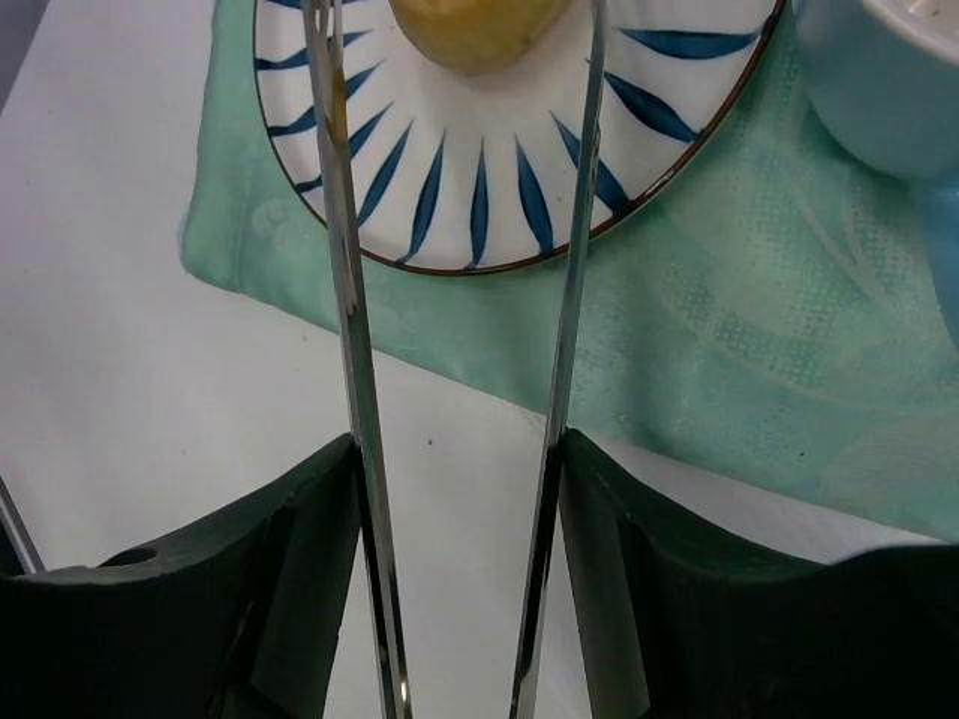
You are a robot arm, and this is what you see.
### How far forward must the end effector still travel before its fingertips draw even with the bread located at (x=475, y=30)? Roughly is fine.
11 centimetres

